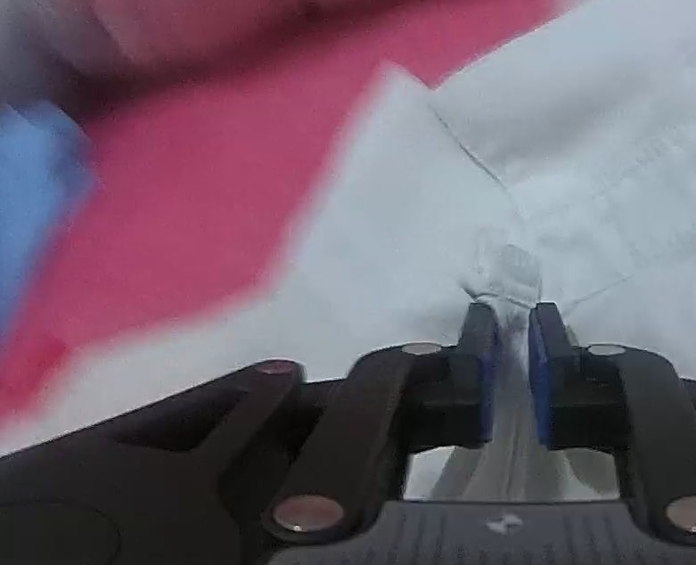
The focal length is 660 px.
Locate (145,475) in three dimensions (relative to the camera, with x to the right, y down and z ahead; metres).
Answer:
(-0.023, 0.021, 0.068)

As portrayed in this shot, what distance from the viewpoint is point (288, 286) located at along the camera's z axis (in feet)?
0.588

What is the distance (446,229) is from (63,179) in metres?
0.279

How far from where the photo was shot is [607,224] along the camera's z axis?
133 mm

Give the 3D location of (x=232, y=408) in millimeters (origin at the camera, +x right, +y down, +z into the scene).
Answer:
(-15, 16, 83)

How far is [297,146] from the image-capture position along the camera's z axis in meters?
0.256

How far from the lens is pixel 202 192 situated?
0.896 ft

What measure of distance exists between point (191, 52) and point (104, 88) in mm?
79

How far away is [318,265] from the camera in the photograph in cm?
17.5

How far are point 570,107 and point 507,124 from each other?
16 mm

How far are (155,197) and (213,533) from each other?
0.252 metres

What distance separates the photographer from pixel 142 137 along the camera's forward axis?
340mm

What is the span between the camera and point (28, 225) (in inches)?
13.60

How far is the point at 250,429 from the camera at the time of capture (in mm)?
77

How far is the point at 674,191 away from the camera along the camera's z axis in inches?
4.84

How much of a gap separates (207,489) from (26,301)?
291 mm

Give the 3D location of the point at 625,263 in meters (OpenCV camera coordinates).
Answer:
(0.056, -0.003, 0.127)

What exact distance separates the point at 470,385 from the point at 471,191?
80 millimetres
